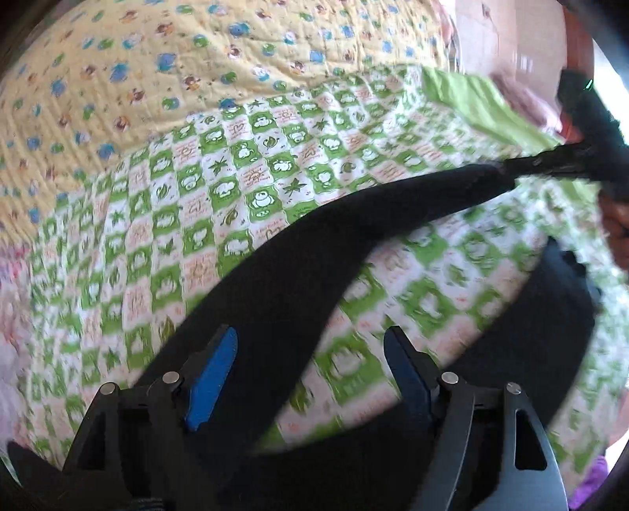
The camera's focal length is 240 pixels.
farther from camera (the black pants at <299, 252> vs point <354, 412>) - the black pants at <299, 252>
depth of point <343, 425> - 13.1 centimeters
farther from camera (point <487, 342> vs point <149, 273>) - point <149, 273>
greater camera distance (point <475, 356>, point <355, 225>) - point <355, 225>
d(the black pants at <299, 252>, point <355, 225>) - 5.8 centimeters
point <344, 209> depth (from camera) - 21.7 centimeters
